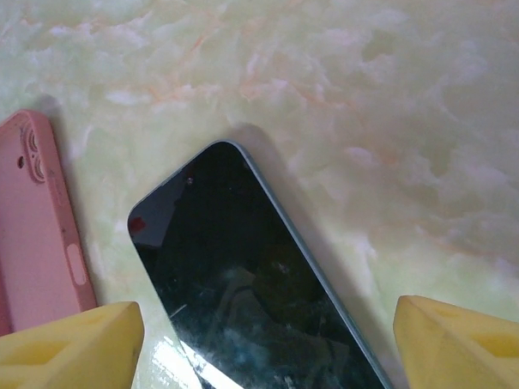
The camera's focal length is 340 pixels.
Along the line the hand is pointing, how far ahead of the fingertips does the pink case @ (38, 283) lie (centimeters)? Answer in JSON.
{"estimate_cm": 8.1}
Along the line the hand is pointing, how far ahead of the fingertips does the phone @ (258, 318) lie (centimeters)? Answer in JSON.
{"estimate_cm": 3.1}
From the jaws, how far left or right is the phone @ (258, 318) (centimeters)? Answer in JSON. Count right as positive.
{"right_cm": -0.3}
